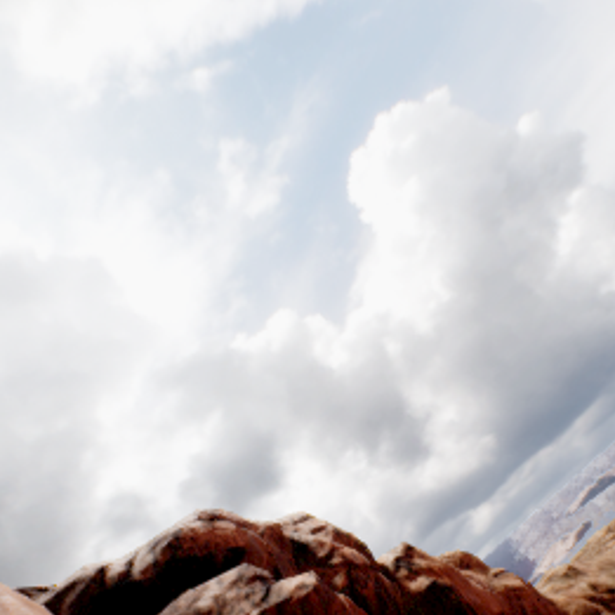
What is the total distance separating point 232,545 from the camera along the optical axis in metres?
14.9

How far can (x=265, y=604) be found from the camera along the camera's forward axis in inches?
432

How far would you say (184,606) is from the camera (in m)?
11.7

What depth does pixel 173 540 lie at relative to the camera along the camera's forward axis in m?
14.4

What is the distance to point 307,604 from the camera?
34.9 feet

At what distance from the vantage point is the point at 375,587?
713 inches

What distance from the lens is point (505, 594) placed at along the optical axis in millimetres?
21923

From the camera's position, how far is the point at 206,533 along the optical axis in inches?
587

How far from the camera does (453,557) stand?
27.2m
